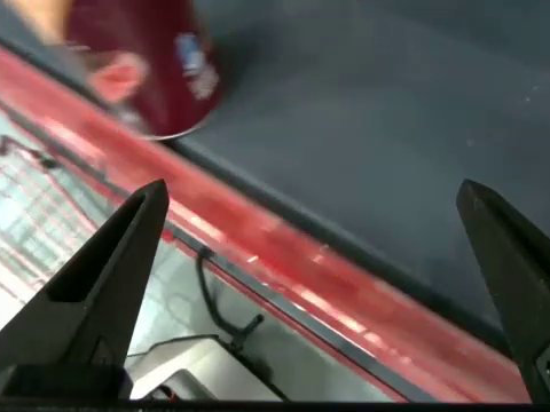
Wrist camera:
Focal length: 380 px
How far from the camera would you say the point at (186, 48) is (cm)? No need to be exact. Format: JSON
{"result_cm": 17}

Between the point at (353, 222) and the red lip seen at (293, 262), what's the distance (cm)? No need to be exact. Format: JSON
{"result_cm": 3}

Report the depth value at the point at (395, 228). Use cm. No need to be exact. Format: JSON
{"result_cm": 17}

